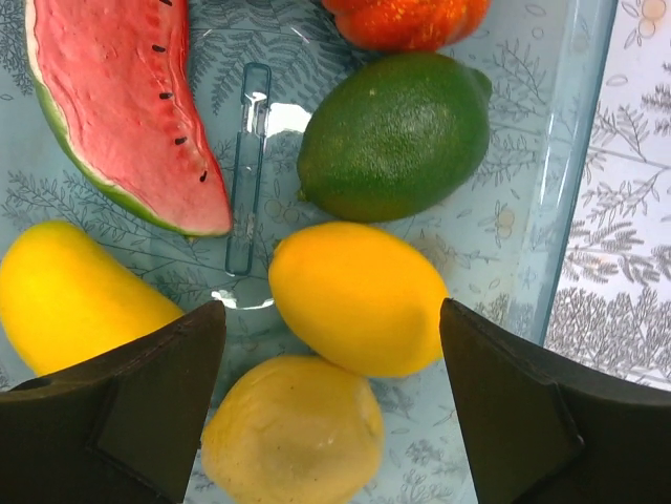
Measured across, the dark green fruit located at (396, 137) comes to 7.5cm.
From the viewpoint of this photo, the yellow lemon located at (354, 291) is 16.5cm away.
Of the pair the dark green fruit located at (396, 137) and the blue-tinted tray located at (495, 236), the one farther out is the blue-tinted tray.
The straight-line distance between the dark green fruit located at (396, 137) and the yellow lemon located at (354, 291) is 6.2cm.
